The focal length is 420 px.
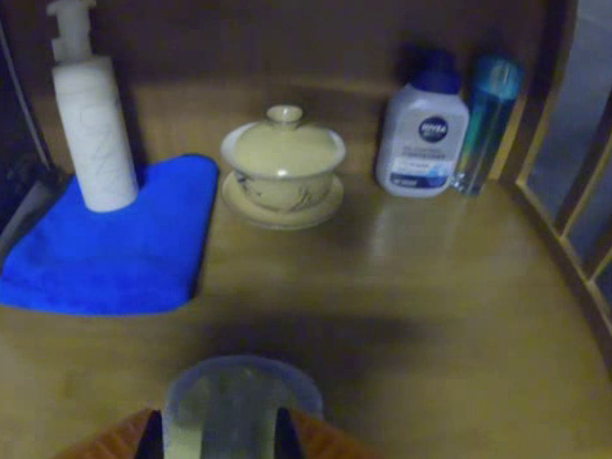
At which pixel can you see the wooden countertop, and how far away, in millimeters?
(451, 349), 222 millimeters

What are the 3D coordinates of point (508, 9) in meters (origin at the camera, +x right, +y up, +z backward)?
(0.173, 0.200, -0.254)

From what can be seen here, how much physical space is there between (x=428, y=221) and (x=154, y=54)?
250 mm

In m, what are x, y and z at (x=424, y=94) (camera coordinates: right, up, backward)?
(0.089, 0.111, -0.276)

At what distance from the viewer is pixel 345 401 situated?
191 mm

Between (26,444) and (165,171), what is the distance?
0.247 meters

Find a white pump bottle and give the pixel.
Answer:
(91, 117)

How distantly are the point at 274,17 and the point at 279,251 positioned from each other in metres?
0.189

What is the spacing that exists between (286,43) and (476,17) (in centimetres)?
15.4

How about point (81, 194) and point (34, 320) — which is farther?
point (81, 194)

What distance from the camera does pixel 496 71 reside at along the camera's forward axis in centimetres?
26.7

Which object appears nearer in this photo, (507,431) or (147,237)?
(507,431)

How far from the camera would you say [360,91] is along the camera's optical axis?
305 mm

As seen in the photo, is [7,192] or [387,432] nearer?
[387,432]

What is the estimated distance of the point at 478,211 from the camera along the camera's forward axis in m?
0.330

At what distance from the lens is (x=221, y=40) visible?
0.864 feet

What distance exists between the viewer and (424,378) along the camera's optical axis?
0.206m

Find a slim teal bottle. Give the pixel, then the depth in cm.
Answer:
(487, 118), 29.7 cm

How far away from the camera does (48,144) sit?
29.8cm

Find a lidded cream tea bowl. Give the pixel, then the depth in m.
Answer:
(283, 162), 0.258 m

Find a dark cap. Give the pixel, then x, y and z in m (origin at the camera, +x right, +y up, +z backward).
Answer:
[433,73], at (0.097, 0.128, -0.270)

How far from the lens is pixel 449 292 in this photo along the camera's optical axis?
257mm

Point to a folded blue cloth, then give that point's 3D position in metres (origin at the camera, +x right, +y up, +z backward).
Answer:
(111, 246), at (-0.124, -0.011, -0.245)
